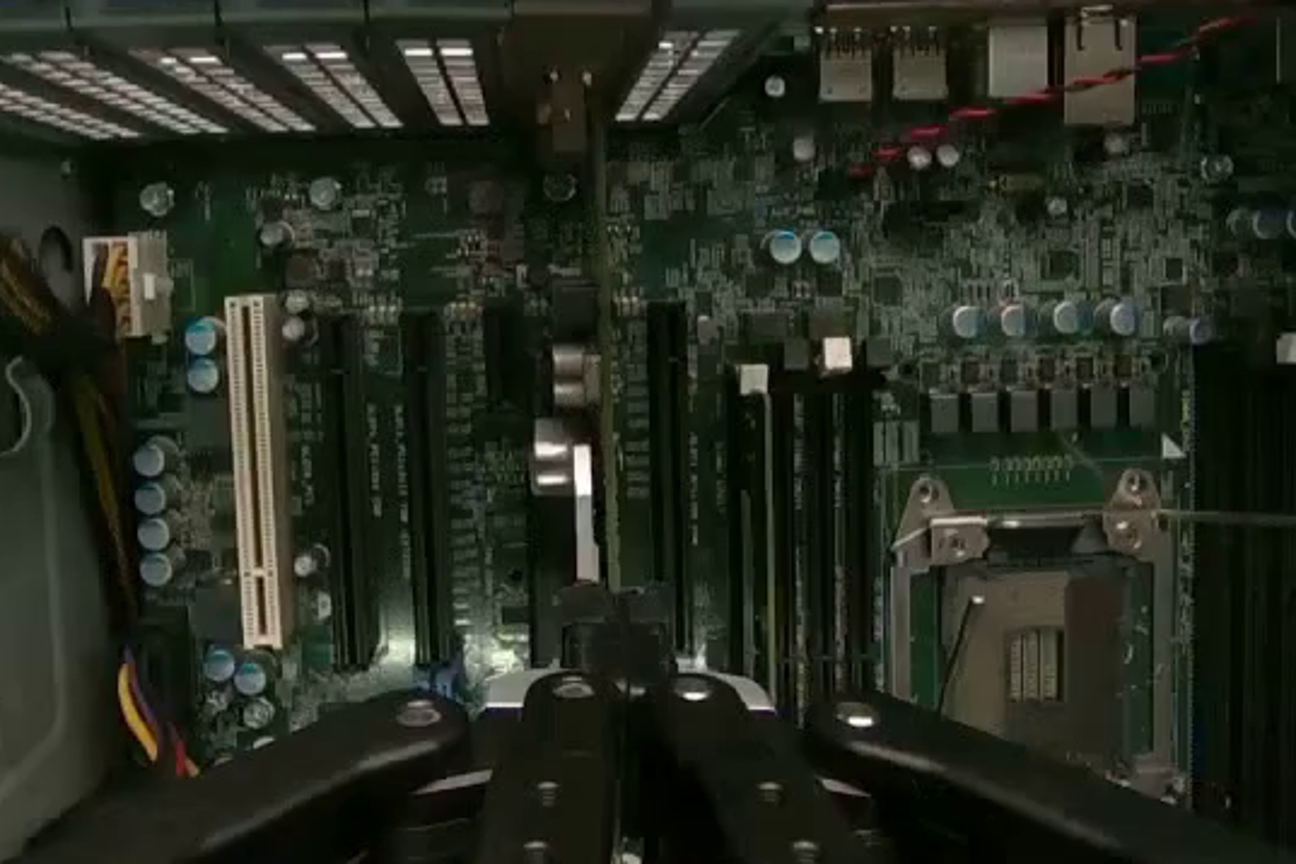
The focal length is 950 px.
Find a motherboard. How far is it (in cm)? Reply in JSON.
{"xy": [882, 377], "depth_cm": 23.2}
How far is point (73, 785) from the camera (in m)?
0.22
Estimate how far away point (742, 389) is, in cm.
22.6
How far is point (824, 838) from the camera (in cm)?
7.8
